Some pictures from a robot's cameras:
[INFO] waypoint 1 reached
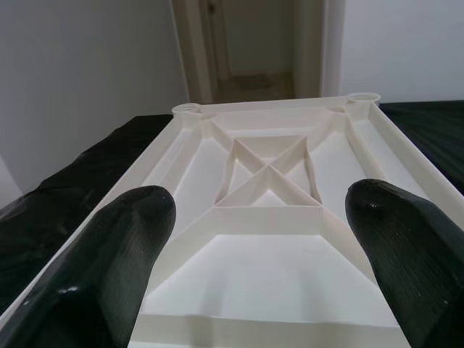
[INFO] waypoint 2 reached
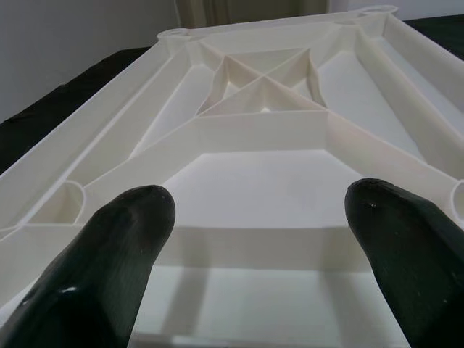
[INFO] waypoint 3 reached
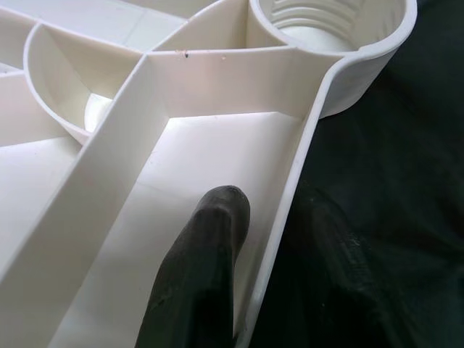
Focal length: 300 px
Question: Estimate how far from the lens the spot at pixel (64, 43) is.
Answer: 4.7 in

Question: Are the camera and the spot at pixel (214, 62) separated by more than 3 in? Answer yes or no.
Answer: Yes

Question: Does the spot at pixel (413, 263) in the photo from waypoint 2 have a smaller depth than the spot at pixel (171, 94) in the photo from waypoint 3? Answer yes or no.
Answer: Yes

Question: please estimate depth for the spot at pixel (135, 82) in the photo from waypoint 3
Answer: 4.3 in

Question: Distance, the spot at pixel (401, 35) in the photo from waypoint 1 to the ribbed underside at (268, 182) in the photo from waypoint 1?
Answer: 14.8 in

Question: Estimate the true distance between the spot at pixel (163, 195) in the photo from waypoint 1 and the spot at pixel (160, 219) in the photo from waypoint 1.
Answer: 0.4 in

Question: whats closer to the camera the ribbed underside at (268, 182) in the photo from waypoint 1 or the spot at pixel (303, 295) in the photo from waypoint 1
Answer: The spot at pixel (303, 295) in the photo from waypoint 1

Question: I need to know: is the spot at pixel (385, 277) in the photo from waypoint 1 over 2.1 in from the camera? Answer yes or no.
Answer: Yes

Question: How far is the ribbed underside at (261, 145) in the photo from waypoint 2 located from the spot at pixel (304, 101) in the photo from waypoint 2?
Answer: 1.9 in

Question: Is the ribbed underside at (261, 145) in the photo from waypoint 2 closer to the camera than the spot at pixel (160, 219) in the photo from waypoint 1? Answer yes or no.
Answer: No

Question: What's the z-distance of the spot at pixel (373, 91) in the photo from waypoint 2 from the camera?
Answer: 10.0 in

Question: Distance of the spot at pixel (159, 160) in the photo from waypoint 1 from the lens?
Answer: 14.3 in

